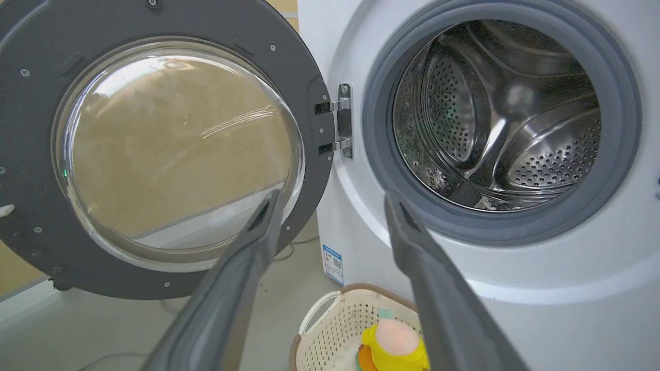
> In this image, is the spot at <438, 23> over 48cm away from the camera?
no
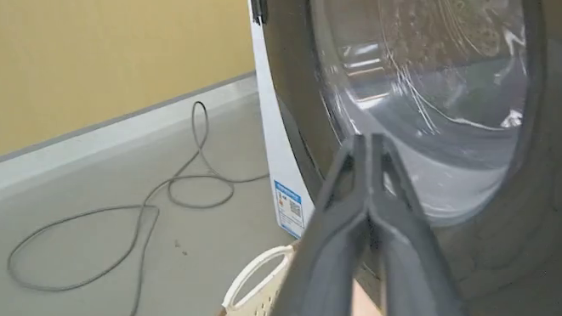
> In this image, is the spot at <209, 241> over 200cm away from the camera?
no
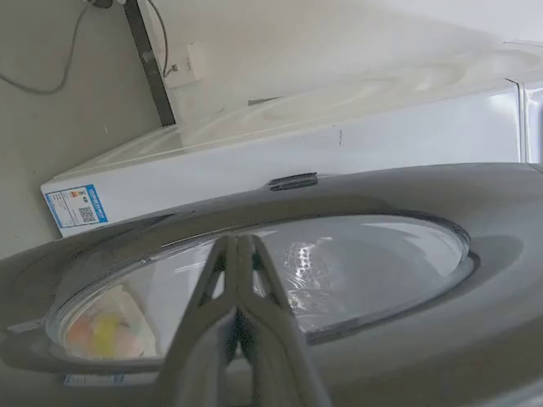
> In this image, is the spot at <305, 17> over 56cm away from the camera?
yes
